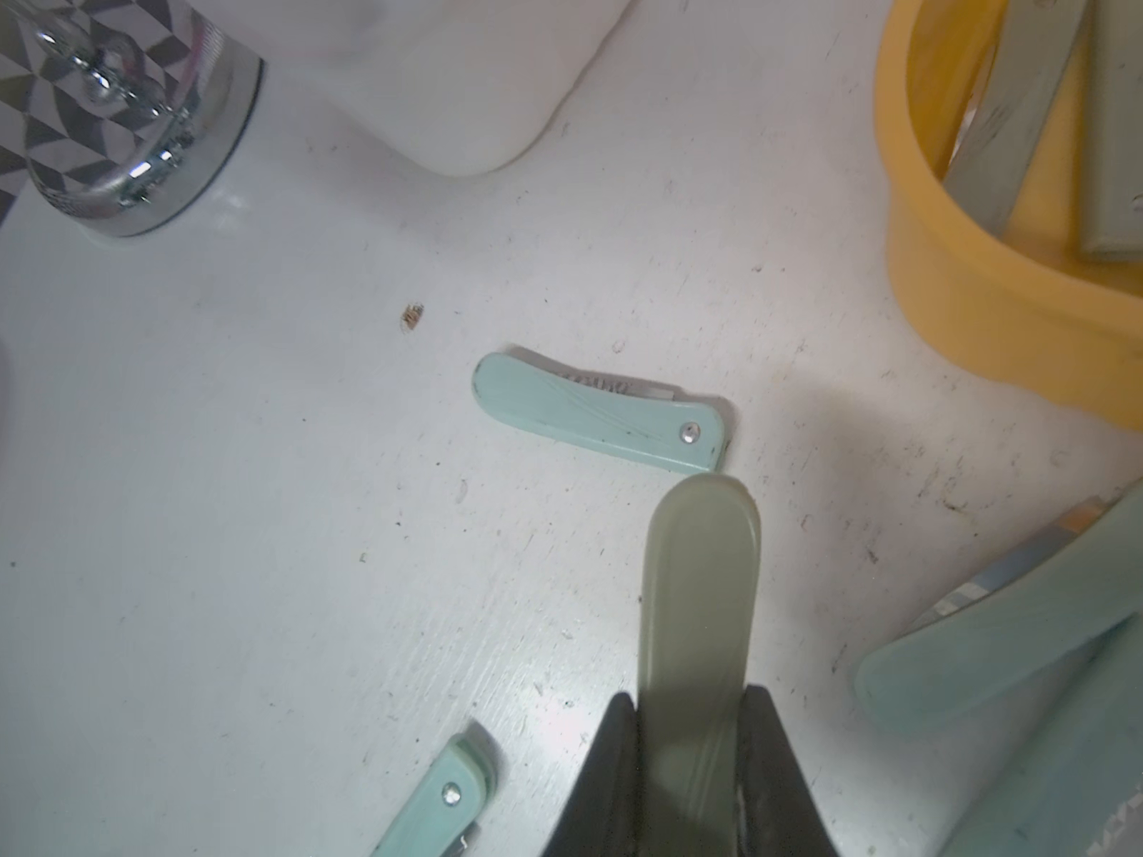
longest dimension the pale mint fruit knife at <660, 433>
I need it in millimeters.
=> ~96 millimetres.
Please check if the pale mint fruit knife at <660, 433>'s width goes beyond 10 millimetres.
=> Yes.
